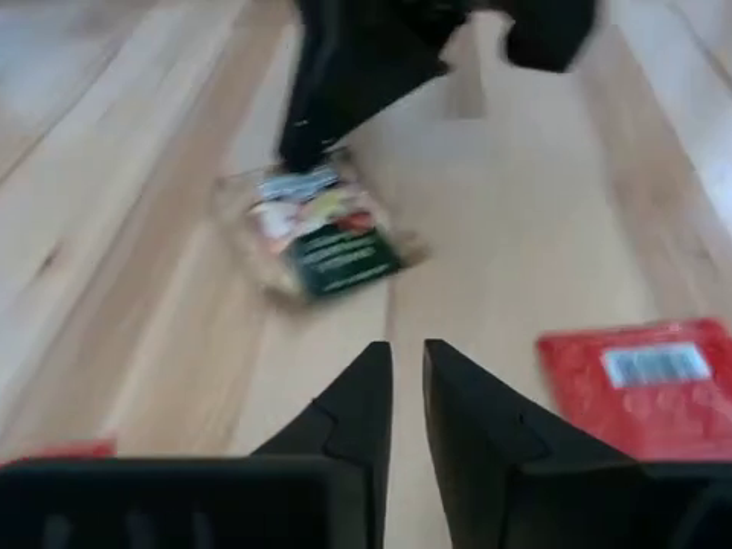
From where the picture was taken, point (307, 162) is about 21.8cm away.
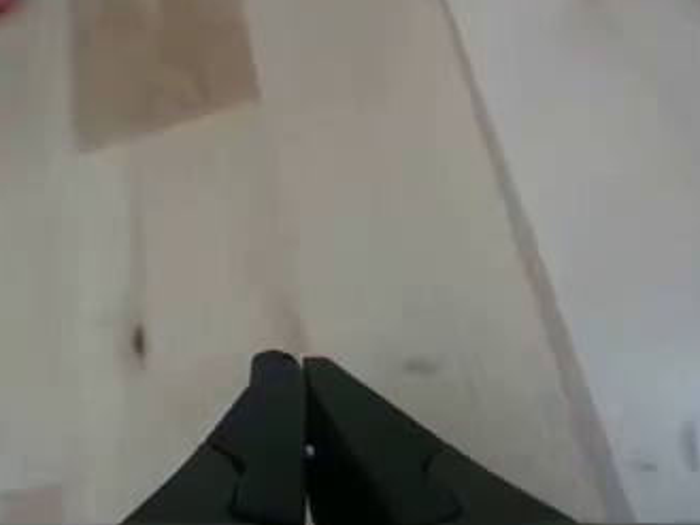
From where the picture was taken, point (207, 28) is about 16.2cm away.
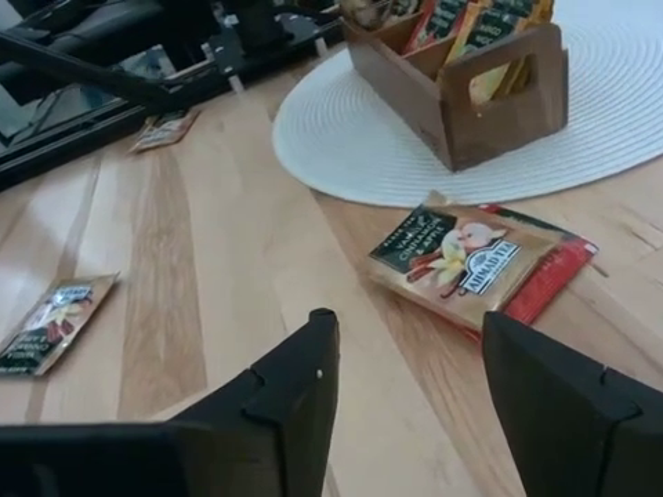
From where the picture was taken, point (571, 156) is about 24.5cm away.
